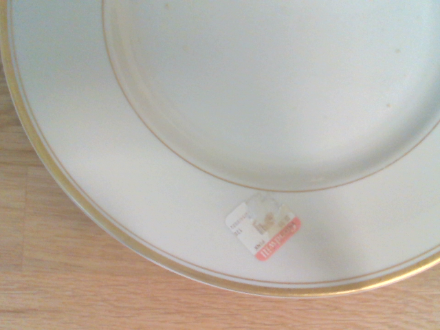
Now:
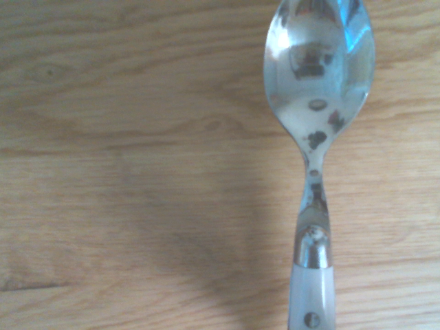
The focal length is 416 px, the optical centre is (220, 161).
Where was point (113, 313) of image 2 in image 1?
out of view
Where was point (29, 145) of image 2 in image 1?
out of view
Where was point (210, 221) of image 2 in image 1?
out of view
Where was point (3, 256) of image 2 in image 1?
out of view
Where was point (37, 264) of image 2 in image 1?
out of view
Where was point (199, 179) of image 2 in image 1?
out of view
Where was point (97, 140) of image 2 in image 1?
out of view
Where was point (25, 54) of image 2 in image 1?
out of view
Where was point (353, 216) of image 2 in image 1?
out of view
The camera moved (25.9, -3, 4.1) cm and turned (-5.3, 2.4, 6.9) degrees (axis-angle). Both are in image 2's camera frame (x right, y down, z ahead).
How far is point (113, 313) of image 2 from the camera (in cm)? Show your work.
In image 1: out of view, so can't triangulate
Estimated depth ~ 17.0 cm
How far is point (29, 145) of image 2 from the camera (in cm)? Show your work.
In image 1: out of view, so can't triangulate
Estimated depth ~ 16.4 cm
